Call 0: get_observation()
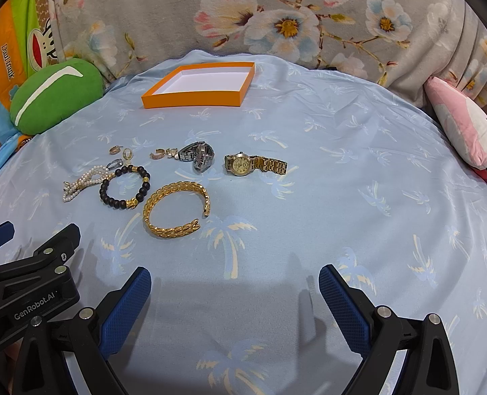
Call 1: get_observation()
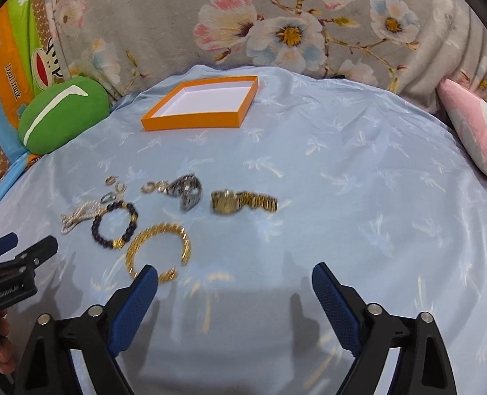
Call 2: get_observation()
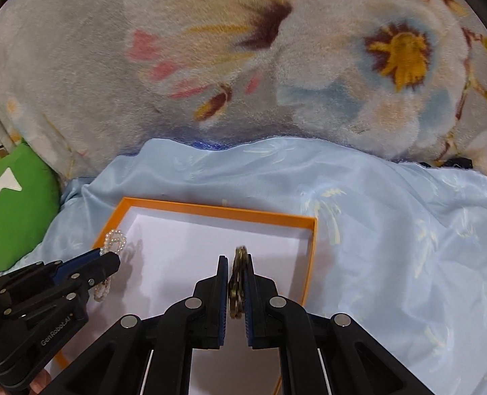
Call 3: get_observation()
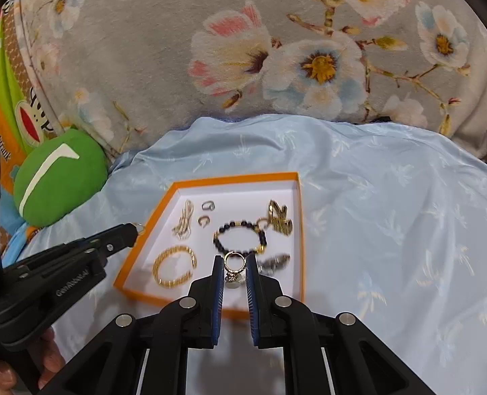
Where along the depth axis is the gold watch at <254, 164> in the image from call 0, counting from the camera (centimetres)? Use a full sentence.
Seen from the camera, the gold watch at <254, 164> in the image from call 0 lies at a depth of 21.2 centimetres.
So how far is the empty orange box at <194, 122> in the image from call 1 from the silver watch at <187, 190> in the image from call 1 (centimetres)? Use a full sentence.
The straight-line distance between the empty orange box at <194, 122> in the image from call 1 and the silver watch at <187, 190> in the image from call 1 is 20.7 centimetres.
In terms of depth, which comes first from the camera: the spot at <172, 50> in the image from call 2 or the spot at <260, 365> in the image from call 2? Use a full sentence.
Between the spot at <172, 50> in the image from call 2 and the spot at <260, 365> in the image from call 2, the one closer to the camera is the spot at <260, 365> in the image from call 2.
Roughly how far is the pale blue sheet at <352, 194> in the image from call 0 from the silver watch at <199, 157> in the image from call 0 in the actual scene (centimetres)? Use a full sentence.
The distance separating the pale blue sheet at <352, 194> in the image from call 0 and the silver watch at <199, 157> in the image from call 0 is roughly 15.9 centimetres.
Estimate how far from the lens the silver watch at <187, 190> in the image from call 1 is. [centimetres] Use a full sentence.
Judging by eye, the silver watch at <187, 190> in the image from call 1 is 19.6 centimetres from the camera.
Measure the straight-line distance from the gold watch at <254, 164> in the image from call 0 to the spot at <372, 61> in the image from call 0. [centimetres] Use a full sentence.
The real-world distance between the gold watch at <254, 164> in the image from call 0 and the spot at <372, 61> in the image from call 0 is approximately 61.0 centimetres.
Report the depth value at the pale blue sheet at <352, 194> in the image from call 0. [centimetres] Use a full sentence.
The pale blue sheet at <352, 194> in the image from call 0 sits 19.1 centimetres from the camera.
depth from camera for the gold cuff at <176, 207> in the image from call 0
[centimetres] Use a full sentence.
The gold cuff at <176, 207> in the image from call 0 has a depth from the camera of 17.5 centimetres.
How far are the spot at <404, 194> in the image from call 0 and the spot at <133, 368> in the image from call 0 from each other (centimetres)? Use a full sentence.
The direct distance between the spot at <404, 194> in the image from call 0 and the spot at <133, 368> in the image from call 0 works out to 30.6 centimetres.
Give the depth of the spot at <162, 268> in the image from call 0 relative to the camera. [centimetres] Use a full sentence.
The range from the camera to the spot at <162, 268> in the image from call 0 is 13.2 centimetres.
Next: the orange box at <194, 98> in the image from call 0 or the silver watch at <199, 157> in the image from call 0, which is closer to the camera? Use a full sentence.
Weighing the orange box at <194, 98> in the image from call 0 against the silver watch at <199, 157> in the image from call 0 for camera distance, the nearer is the silver watch.
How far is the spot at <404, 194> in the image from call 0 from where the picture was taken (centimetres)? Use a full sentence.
The range from the camera to the spot at <404, 194> in the image from call 0 is 19.8 centimetres.
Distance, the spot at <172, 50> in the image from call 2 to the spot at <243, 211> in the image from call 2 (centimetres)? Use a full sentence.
The actual distance between the spot at <172, 50> in the image from call 2 and the spot at <243, 211> in the image from call 2 is close to 16.5 centimetres.
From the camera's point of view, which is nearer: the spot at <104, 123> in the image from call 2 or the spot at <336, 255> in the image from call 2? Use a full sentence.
Of the spot at <104, 123> in the image from call 2 and the spot at <336, 255> in the image from call 2, the shallower in depth is the spot at <336, 255> in the image from call 2.
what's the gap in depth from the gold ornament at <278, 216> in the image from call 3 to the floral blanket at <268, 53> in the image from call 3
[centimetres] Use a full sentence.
Along the viewing axis, the floral blanket at <268, 53> in the image from call 3 lies beyond the gold ornament at <278, 216> in the image from call 3 by 5.6 centimetres.
